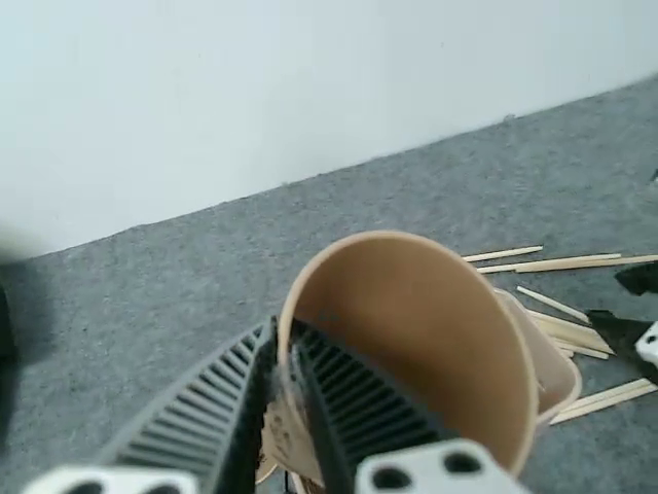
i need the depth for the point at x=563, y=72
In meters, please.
0.619 meters.
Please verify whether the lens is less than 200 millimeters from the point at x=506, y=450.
Yes.
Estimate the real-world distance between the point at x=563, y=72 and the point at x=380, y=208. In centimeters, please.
31.8 centimeters.
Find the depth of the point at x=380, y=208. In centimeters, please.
55.4 centimeters.
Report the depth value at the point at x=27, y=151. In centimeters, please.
46.9 centimeters.
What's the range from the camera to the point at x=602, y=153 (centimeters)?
57.3 centimeters.
